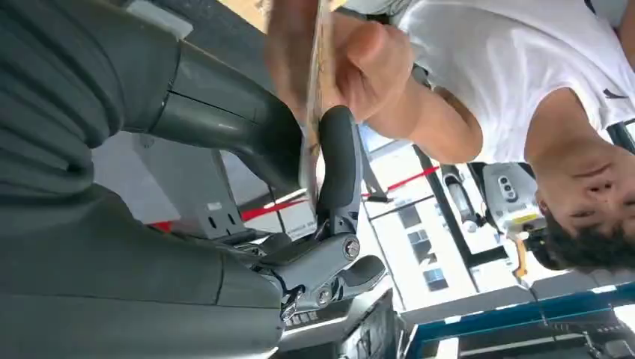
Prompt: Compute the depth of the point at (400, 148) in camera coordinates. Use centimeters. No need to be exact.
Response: 616

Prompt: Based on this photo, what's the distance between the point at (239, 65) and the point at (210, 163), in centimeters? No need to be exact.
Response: 87

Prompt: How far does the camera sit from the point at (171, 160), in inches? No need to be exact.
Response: 46

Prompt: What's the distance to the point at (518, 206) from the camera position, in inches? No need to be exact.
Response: 65

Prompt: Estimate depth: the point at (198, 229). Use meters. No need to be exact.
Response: 1.13

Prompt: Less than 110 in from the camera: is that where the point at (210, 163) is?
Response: yes

